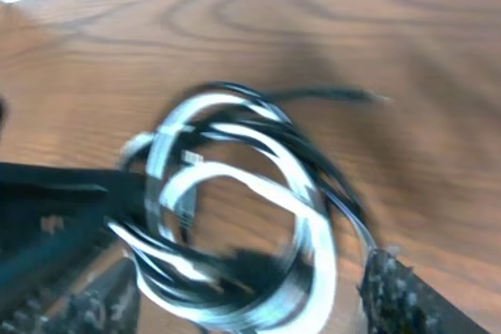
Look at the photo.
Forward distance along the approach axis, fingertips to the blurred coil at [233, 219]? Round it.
Close to 24 centimeters.
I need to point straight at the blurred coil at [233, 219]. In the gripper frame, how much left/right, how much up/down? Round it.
Go 1 centimeter to the left and 14 centimeters down.
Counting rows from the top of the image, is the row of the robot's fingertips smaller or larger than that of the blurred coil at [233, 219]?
The row number is larger for the robot's fingertips.
